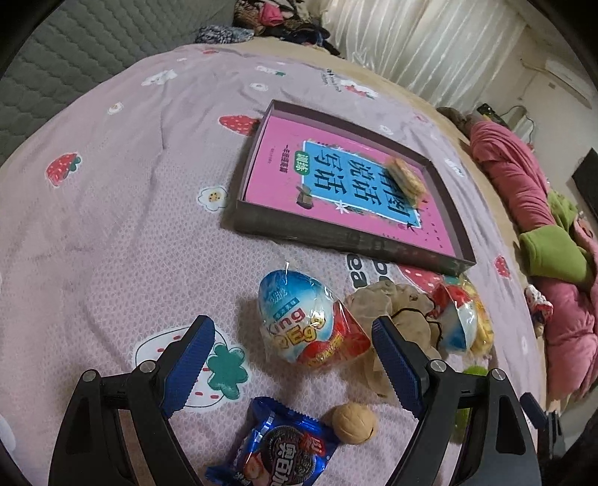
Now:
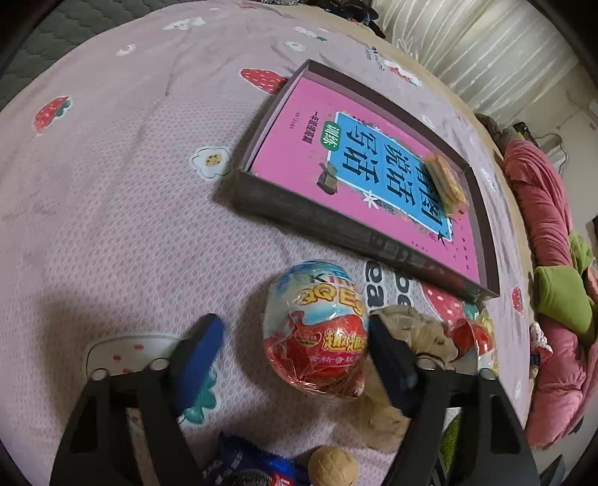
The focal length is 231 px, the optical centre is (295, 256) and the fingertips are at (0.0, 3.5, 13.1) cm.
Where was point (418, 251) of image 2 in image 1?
[390, 240]
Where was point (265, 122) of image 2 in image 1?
[249, 161]
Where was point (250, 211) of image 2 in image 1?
[249, 232]
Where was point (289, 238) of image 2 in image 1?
[283, 246]
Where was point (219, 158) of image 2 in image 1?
[218, 195]
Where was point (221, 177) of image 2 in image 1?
[223, 209]
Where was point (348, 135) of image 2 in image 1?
[316, 159]
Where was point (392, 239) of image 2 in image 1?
[366, 234]
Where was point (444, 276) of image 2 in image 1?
[418, 255]
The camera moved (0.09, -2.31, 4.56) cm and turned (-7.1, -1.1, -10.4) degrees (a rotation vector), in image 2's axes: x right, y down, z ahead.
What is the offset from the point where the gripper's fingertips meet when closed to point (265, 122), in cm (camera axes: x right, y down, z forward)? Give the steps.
In image 1: (249, 161)
Lens distortion: too large to triangulate
Depth by eye: about 15.6 cm
Right of the camera: about -2.3 cm
Down from the camera: about -10.3 cm
From the fingertips = (right, down, depth) - fingertips = (-2.3, -10.3, 15.6) - (0.0, 3.5, 13.1) = (-2.3, -13.8, 2.5) cm
Between the fingers? no
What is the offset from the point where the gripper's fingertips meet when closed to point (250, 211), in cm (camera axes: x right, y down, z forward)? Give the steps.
In image 1: (249, 232)
Lens distortion: small
With the camera's turn undone = (249, 232) rotated by (7.1, 1.1, 10.4) degrees = (260, 195)
Parallax in y = 195 - 211 = -16 px
Pixels from centre = 195 - 256 = -61 px
Depth = (focal length * move down - pixels from centre * move ahead) / parallax = (231 * (-2.31) - (-61) * 4.56) / (-16) = (-533.61 - (-278.16)) / (-16) = -255.45 / (-16) = 16.0 cm
Right of the camera = (x - centre x) * depth / focal length = (250 - 295) * 16.0 / 231 = -3.1 cm
Down from the camera = (y - centre y) * depth / focal length = (211 - 256) * 16.0 / 231 = -3.1 cm
From the fingertips = (right, down, depth) - fingertips = (-3.1, -3.1, 16.0) - (0.0, 3.5, 13.1) = (-3.1, -6.6, 2.9) cm
Between the fingers? no
